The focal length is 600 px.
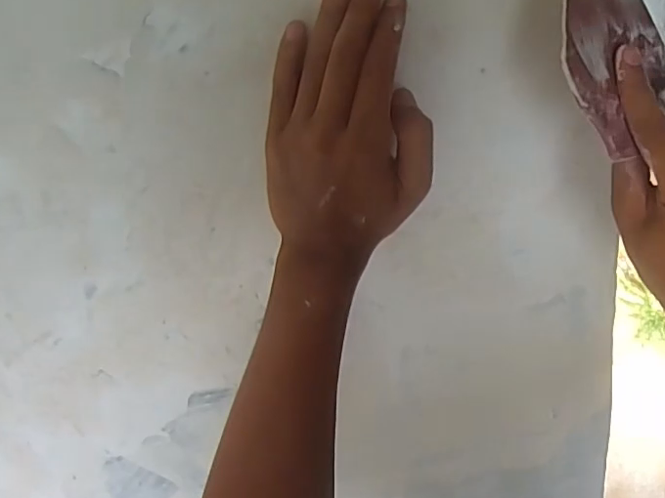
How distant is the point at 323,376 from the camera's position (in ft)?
1.084

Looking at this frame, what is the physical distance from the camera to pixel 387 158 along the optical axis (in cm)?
31.6

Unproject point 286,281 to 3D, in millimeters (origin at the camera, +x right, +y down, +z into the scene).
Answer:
(-26, 18, 349)

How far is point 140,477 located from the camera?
1.676 ft

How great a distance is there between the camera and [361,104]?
0.993 feet

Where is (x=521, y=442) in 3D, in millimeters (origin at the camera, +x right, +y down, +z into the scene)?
(191, 199, 572)

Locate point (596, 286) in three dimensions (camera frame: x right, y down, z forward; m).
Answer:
(0.213, 0.028, 0.454)

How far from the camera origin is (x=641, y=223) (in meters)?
0.274

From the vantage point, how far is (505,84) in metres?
0.343

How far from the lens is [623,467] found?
1476mm

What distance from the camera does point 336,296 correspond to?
0.343 meters

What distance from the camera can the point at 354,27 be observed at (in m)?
0.297
